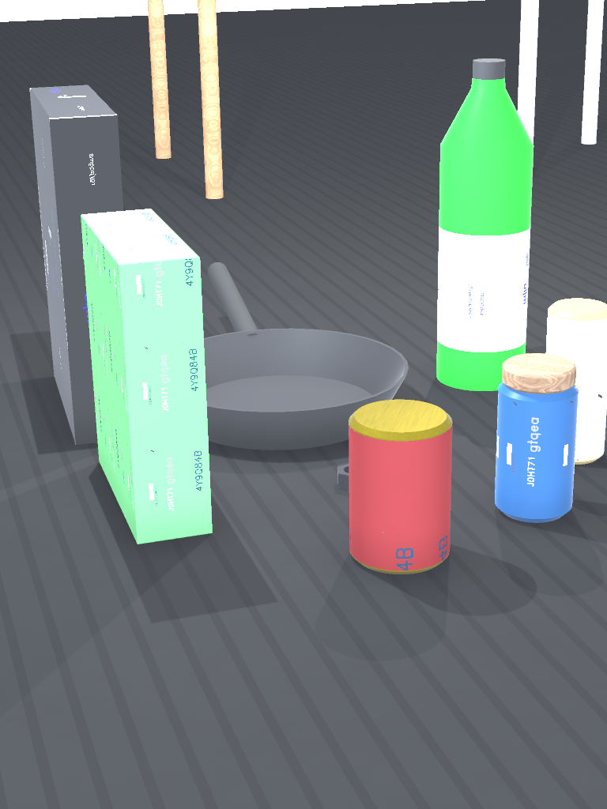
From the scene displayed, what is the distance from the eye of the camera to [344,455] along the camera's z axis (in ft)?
3.971

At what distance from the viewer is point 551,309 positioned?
1156mm

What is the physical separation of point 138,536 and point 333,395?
347 mm

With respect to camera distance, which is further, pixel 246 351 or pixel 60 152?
pixel 246 351

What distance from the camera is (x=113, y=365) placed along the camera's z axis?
105.8cm

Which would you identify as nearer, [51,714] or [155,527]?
[51,714]

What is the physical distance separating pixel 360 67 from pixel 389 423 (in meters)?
2.969

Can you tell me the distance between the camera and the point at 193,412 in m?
1.030

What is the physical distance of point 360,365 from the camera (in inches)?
53.93

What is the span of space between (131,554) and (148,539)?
22 mm

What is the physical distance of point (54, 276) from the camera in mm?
1266

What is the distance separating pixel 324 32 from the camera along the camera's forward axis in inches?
185.63

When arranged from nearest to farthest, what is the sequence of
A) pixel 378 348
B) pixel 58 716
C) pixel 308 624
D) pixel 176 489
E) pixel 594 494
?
pixel 58 716, pixel 308 624, pixel 176 489, pixel 594 494, pixel 378 348

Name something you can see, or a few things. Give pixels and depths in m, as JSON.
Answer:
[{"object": "bottle", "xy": [483, 235], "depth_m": 1.303}, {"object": "can", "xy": [589, 352], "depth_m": 1.143}]

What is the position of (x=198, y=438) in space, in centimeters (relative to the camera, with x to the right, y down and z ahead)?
(-7.8, 2.5, 103.8)

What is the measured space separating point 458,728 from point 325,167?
68.65 inches

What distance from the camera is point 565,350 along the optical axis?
1.147 m

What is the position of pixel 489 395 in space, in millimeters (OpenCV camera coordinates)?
(180, -9, 1346)
